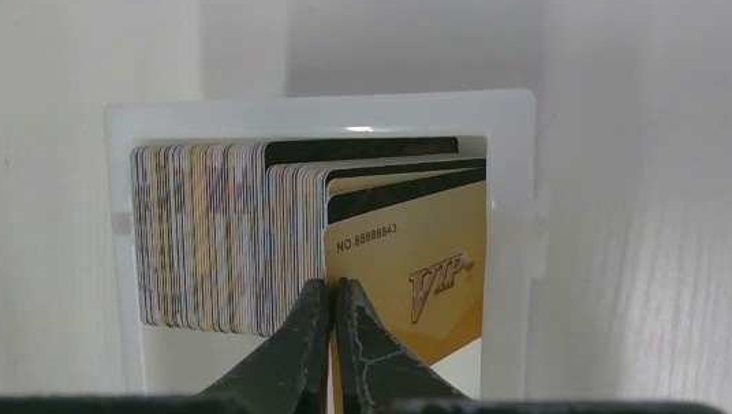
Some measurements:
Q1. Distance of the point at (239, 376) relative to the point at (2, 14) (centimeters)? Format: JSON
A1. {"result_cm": 27.1}

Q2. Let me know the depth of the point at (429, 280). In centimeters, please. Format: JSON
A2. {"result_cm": 16.8}

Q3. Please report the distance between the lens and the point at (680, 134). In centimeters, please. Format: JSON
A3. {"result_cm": 19.5}

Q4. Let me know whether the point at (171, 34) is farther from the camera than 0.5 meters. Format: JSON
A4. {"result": false}

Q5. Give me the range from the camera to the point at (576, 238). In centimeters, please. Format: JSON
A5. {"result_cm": 20.9}

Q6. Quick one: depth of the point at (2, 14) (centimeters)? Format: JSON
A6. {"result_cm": 27.4}

